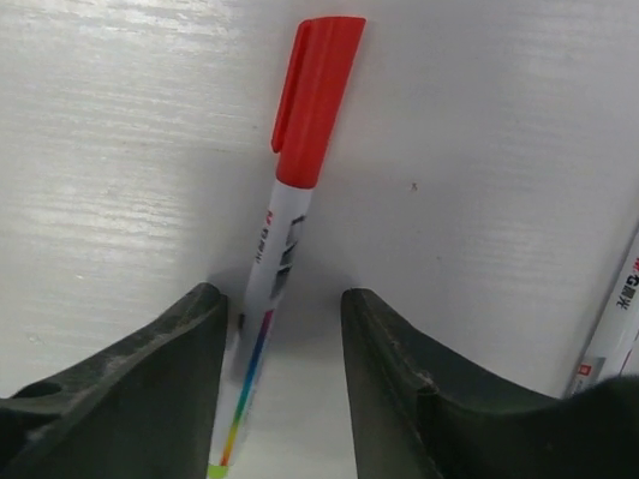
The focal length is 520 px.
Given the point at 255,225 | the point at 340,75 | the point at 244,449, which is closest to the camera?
the point at 340,75

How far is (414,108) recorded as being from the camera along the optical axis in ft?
0.43

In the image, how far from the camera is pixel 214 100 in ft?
0.42

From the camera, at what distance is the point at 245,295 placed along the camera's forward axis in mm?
147

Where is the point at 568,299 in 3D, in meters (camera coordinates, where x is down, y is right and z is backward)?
(0.018, 0.073, -0.155)

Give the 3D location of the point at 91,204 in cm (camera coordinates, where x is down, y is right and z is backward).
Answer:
(-0.9, -6.2, -13.6)

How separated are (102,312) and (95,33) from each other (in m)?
0.08

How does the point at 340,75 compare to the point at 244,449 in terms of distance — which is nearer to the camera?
the point at 340,75

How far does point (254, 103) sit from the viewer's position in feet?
0.42

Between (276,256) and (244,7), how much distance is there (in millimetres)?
63

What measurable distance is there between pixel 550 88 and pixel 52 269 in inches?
5.60

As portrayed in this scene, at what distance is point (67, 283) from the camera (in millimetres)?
145

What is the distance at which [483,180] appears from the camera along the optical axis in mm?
140

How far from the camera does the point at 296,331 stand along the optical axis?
0.507ft

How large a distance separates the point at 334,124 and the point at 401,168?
2.2cm

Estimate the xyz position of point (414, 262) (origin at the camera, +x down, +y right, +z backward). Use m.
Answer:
(0.006, 0.027, -0.148)

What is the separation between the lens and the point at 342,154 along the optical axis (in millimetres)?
136

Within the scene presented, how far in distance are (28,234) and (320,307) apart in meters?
0.08

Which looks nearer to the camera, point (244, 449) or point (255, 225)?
point (255, 225)

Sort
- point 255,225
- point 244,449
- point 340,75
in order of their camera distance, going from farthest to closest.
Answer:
point 244,449 → point 255,225 → point 340,75

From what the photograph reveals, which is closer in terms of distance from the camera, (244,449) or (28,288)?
(28,288)

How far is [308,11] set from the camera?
0.401ft
